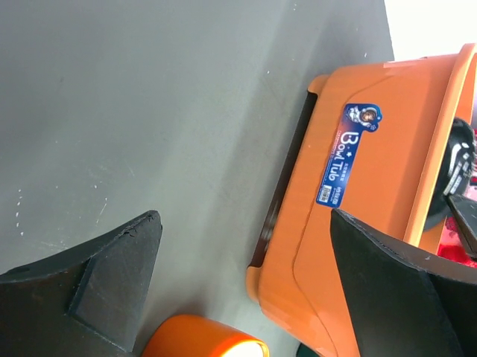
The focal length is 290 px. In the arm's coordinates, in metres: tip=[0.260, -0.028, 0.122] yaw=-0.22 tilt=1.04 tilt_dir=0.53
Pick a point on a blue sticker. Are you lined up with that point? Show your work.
Blue sticker: pixel (360, 118)
Spot straight below the gripper: (131, 183)
Offset right in the picture ≈ 0.219 m
Offset up in the picture ≈ 0.041 m
Picture right, in the arm's axes = (cos(yaw), sin(yaw)) = (cos(-0.22), sin(-0.22)) = (0.976, -0.218)
Picture up, in the arm's axes = (-sin(yaw), cos(yaw)) = (0.218, 0.976)
Move = offset right × picture right + offset up × picture up = 0.219 × (0.976, -0.218) + 0.041 × (0.218, 0.976) = (0.223, -0.008) m
New position = tip + move = (0.260, -0.028) + (0.223, -0.008) = (0.483, -0.036) m
Length of the move = √(0.223² + (-0.008)²) = 0.223 m
Lined up (within 0.02 m)? 0.223 ≥ 0.02, so no
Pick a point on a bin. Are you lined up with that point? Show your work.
Bin: pixel (384, 115)
Spot straight below the gripper: (131, 183)
Offset right in the picture ≈ 0.219 m
Offset up in the picture ≈ 0.045 m
Picture right, in the arm's axes = (cos(yaw), sin(yaw)) = (cos(-0.22), sin(-0.22)) = (0.976, -0.218)
Picture up, in the arm's axes = (-sin(yaw), cos(yaw)) = (0.218, 0.976)
Move = offset right × picture right + offset up × picture up = 0.219 × (0.976, -0.218) + 0.045 × (0.218, 0.976) = (0.224, -0.004) m
New position = tip + move = (0.260, -0.028) + (0.224, -0.004) = (0.484, -0.032) m
Length of the move = √(0.224² + (-0.004)²) = 0.224 m
Lined up (within 0.02 m)? 0.224 ≥ 0.02, so no
